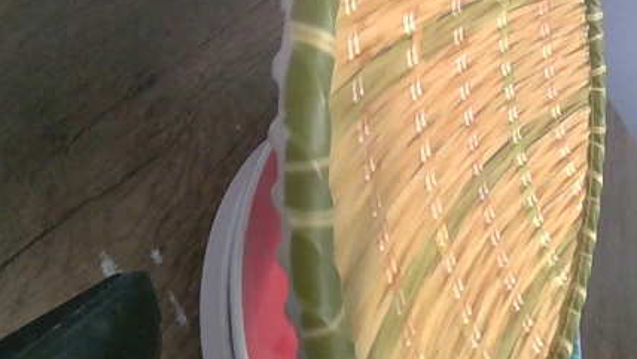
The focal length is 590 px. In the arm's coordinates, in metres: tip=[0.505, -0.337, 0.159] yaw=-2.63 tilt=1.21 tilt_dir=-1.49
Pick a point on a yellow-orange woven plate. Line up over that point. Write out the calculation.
Yellow-orange woven plate: at (438, 131)
Where the gripper would land: (367, 315)
Error right in the image ≈ 0.016 m
Error up in the image ≈ 0.041 m
Image right, in the arm's axes = (cos(yaw), sin(yaw)) = (cos(-2.63), sin(-2.63)) = (-0.872, -0.490)
Image up, in the arm's axes = (-sin(yaw), cos(yaw)) = (0.490, -0.872)
Move = error right · image right + error up · image up = 0.016 · (-0.872, -0.490) + 0.041 · (0.490, -0.872) = (0.006, -0.044) m
New position = tip + move = (0.505, -0.337) + (0.006, -0.044) = (0.511, -0.381) m
Length of the move = √(0.006² + (-0.044)²) = 0.044 m
Lined up before the move (within 0.02 m)? 0.044 ≥ 0.02, so no
